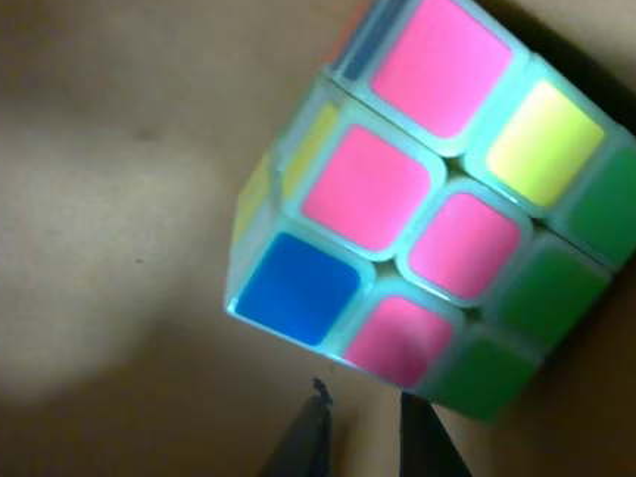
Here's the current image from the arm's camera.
<question>How far back from the lens is the spot at pixel <573, 295>? A rough figure will do.</question>
<answer>8 cm</answer>
<question>Measure the spot at pixel <573, 295> to the spot at pixel <330, 64>, straight line. A rough figure will do.</question>
<answer>7 cm</answer>
<question>How far is the spot at pixel <46, 117> from me, looking through this camera? A rough figure will do.</question>
<answer>11 cm</answer>
<question>Compare the depth of the spot at pixel <554, 72> and the spot at pixel <330, 64>. Which is farther?</question>
<answer>The spot at pixel <330, 64></answer>
